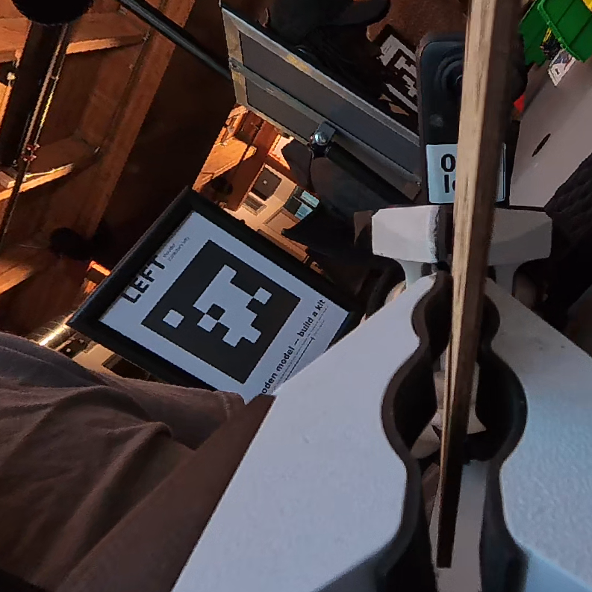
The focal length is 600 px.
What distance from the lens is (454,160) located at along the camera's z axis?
0.949 ft

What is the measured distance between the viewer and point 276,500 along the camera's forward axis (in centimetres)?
7.9

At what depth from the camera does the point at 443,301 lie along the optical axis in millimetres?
121

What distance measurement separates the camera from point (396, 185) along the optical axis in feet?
2.93
